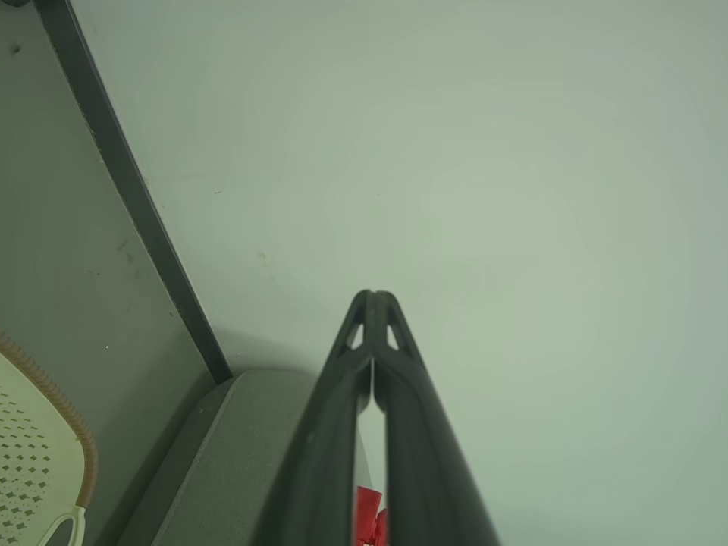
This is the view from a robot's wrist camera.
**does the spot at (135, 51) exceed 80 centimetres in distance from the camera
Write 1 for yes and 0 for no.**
0

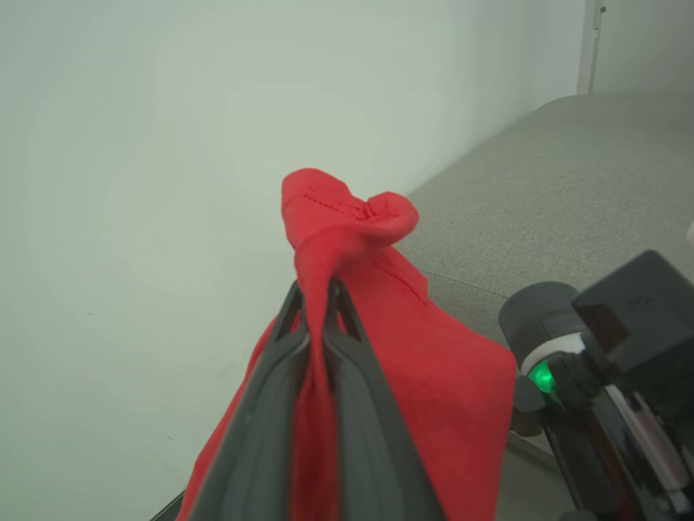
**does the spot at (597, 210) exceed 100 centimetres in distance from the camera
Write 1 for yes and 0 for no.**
0

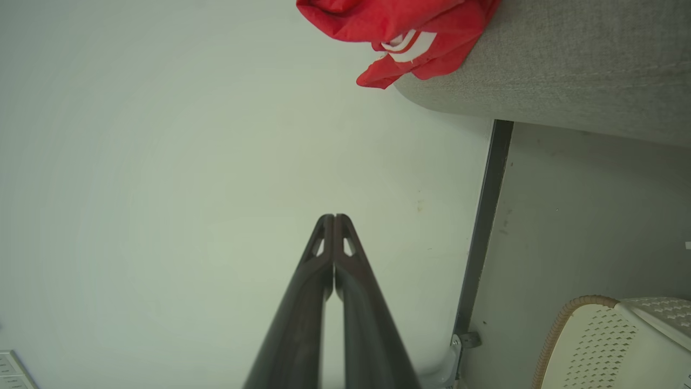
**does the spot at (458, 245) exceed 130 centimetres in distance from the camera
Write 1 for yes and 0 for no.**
0

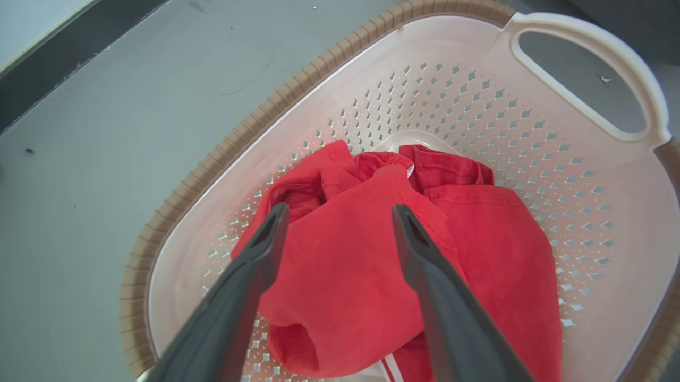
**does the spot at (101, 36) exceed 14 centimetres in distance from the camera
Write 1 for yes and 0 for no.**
1

